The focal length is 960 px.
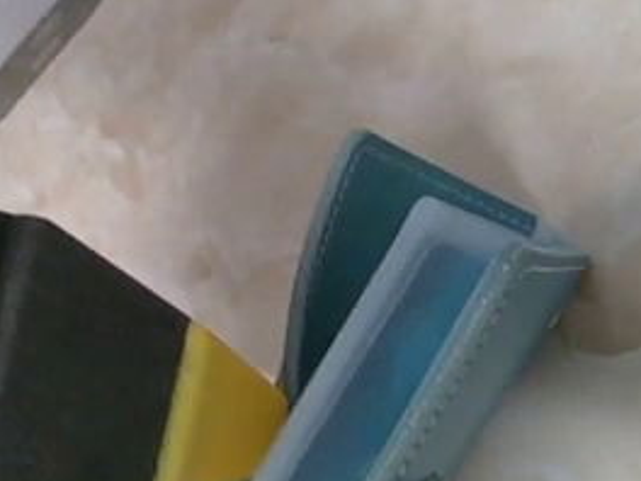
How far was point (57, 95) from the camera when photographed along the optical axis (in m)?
0.412

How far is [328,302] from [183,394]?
0.178 feet

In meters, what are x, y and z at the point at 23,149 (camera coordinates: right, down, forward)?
(-0.135, -0.041, 0.424)

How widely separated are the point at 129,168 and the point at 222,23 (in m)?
0.064

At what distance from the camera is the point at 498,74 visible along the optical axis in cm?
24.7

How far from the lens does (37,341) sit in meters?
0.161

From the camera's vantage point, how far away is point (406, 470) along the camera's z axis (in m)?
0.181

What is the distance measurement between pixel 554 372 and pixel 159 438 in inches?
3.68

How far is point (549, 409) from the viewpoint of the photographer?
0.214m

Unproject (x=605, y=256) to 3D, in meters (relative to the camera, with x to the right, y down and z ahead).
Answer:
(0.061, 0.004, 0.214)

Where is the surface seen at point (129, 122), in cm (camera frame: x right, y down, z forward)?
(-7.3, -4.5, 36.3)

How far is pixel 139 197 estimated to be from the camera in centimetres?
34.7

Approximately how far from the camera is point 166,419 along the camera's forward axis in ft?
0.552

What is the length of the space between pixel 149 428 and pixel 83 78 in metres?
0.262

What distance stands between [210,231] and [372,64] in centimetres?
7.8

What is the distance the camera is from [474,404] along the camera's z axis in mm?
198

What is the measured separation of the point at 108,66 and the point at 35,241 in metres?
0.237

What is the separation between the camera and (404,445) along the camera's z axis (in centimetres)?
17.3
